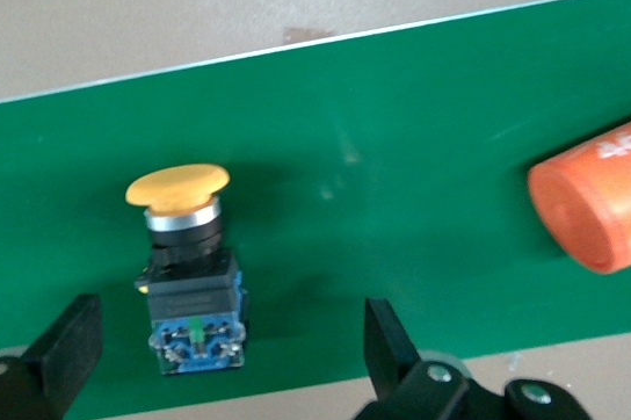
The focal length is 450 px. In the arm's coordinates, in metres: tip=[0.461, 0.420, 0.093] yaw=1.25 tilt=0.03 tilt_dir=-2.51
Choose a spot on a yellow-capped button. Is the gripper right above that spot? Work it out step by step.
Yellow-capped button: at (188, 272)
Spot straight below the gripper: (237, 307)
Offset right in the image ~ -0.019 m
Offset up in the image ~ 0.013 m
Image right, in the arm's axes = (cos(yaw), sin(yaw)) = (cos(1.25), sin(1.25)) = (0.315, 0.949)
Image up, in the arm's axes = (-sin(yaw), cos(yaw)) = (-0.949, 0.315)
Move = offset right * image right + offset up * image up = -0.019 * (0.315, 0.949) + 0.013 * (-0.949, 0.315) = (-0.018, -0.014) m
Target = tip + move = (0.461, 0.420) + (-0.018, -0.014) = (0.443, 0.406) m
Distance to move = sqrt((-0.018)**2 + (-0.014)**2) = 0.023 m
Lined up (within 0.02 m)? 0.023 >= 0.02, so no
